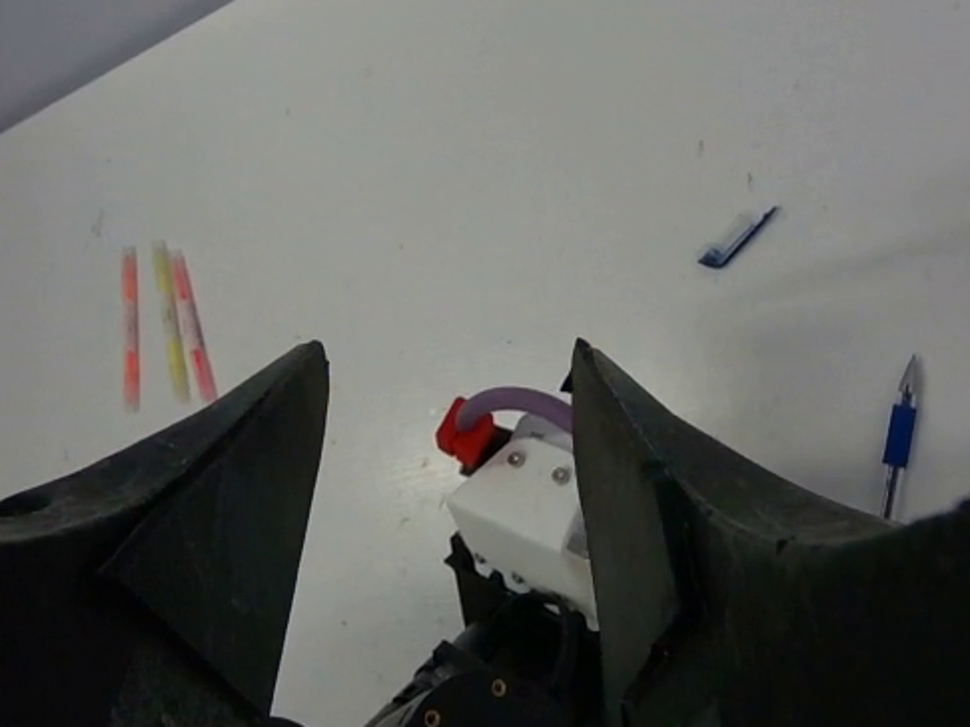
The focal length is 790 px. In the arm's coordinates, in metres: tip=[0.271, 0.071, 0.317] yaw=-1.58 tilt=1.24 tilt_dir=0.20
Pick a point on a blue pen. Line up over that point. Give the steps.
Blue pen: at (903, 422)
Where the gripper would land: (779, 460)
Offset right in the image ≈ 0.059 m
Offset up in the image ≈ 0.016 m
Image right, in the arm's axes = (cos(yaw), sin(yaw)) = (cos(-1.58), sin(-1.58)) = (-0.009, -1.000)
Image up, in the arm's axes = (-sin(yaw), cos(yaw)) = (1.000, -0.009)
Move = offset right · image right + offset up · image up = 0.059 · (-0.009, -1.000) + 0.016 · (1.000, -0.009) = (0.015, -0.059) m
Goal = tip + move = (0.271, 0.071) + (0.015, -0.059) = (0.286, 0.012) m
Distance to move = √(0.015² + (-0.059)²) = 0.061 m
Lined up already (within 0.02 m)? 0.061 ≥ 0.02, so no
